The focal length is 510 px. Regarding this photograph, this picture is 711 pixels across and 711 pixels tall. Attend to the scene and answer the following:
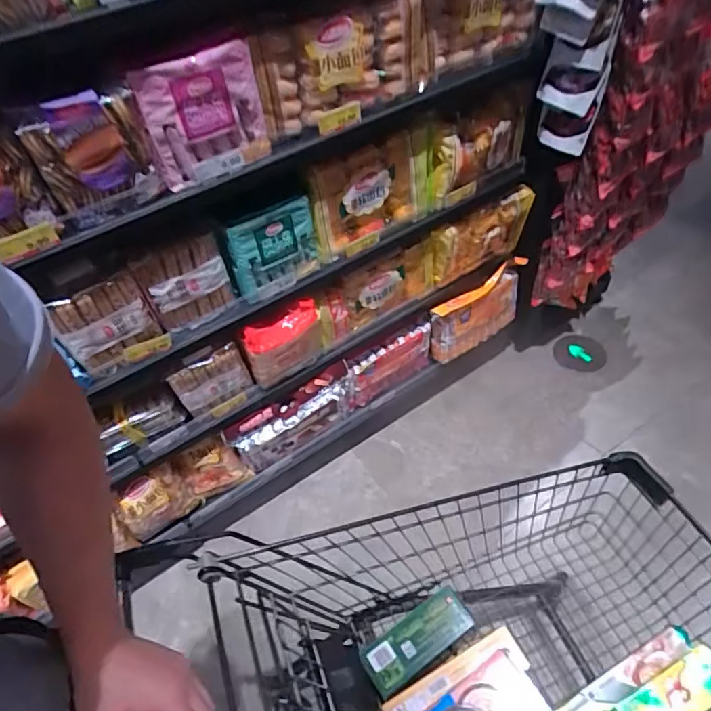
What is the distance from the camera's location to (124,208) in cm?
84.5

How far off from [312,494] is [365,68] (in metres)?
1.105

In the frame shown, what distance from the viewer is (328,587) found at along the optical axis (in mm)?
809

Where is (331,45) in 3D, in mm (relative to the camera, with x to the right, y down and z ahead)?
(-39, -509, 841)

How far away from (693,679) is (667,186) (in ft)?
3.910

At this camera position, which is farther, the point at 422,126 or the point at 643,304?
the point at 643,304

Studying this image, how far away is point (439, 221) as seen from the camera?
4.067 feet

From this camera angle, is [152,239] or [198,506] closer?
[152,239]

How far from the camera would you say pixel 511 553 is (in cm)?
95.5

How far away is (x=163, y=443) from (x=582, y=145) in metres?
1.170

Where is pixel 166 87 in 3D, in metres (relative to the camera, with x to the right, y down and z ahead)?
(-0.275, -0.392, 0.750)

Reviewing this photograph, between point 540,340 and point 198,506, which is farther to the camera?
point 540,340

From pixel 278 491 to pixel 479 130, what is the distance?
108.9cm

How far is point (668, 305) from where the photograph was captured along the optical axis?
69.49 inches

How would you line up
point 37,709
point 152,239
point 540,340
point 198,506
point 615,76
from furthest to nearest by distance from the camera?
point 540,340 > point 198,506 > point 615,76 > point 152,239 > point 37,709

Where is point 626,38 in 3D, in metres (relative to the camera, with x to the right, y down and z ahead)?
(0.510, -0.597, 0.969)

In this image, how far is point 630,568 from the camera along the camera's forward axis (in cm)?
87.8

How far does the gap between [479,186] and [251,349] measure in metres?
0.678

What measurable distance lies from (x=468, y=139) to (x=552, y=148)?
0.213 m

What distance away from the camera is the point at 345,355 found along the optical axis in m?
1.371

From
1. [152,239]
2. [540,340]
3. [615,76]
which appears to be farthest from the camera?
[540,340]

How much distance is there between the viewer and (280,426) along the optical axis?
1327mm

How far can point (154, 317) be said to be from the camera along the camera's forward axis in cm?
99.8
